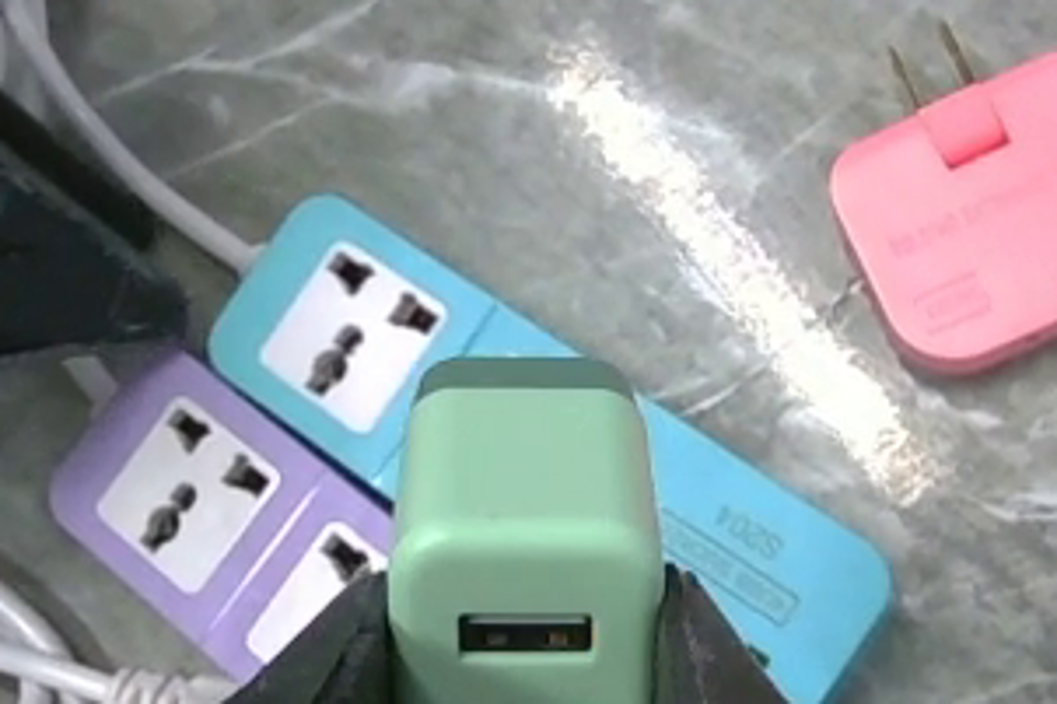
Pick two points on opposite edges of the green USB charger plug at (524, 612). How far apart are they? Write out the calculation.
Real size ≈ 2.5 cm
Endpoints: (390, 612), (656, 612)
Size in pixels = 656 − 390 = 266 px
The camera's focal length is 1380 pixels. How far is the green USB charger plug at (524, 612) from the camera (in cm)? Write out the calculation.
Depth = focal length × real size ÷ size in pixels = 1380 × 2.5 ÷ 266 = 13.0 cm
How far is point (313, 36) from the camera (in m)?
0.36
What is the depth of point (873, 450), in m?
0.30
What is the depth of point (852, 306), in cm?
31.1
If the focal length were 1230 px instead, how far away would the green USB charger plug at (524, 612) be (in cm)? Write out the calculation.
Depth = focal length × real size ÷ size in pixels = 1230 × 2.5 ÷ 266 = 11.6 cm
